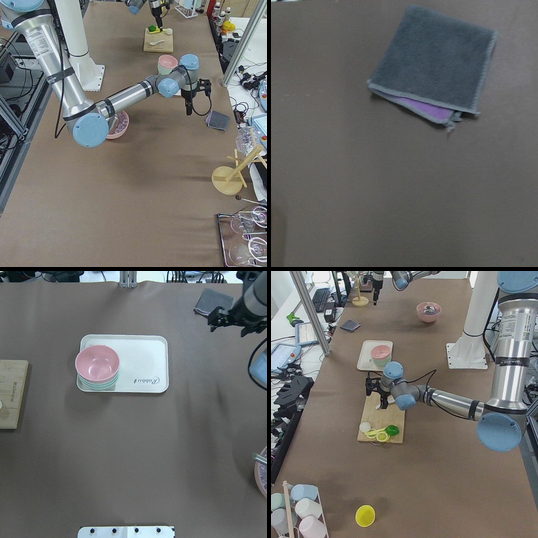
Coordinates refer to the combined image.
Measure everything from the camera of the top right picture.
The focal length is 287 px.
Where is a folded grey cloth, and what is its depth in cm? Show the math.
Pixel: (433, 58)
Edges: (392, 39), (481, 87)
Size in the image = √((481 − 392)² + (87 − 39)²) = 101 px
Actual size ≈ 13.6 cm
Distance from the camera = focal length × actual size / size in the image = 287 × 13.6 / 101 = 38.6 cm
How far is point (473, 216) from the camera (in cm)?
32.1
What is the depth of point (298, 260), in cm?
32.7
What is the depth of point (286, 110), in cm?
37.0
